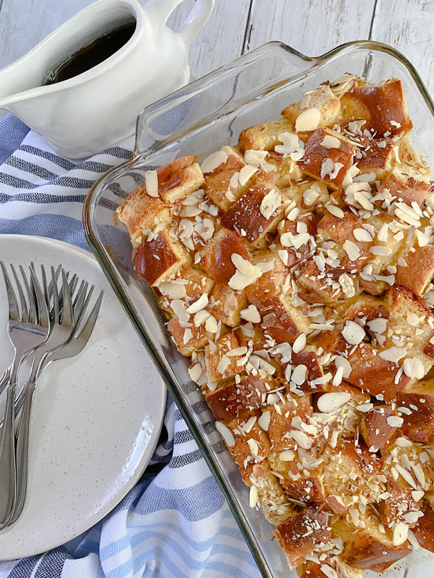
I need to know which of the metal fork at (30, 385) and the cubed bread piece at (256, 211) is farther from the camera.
My answer is the metal fork.
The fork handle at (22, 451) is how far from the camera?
Somewhere near 581 millimetres.
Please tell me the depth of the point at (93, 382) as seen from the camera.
Approximately 587 millimetres.
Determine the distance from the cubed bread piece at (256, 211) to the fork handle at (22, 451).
Around 251 millimetres.
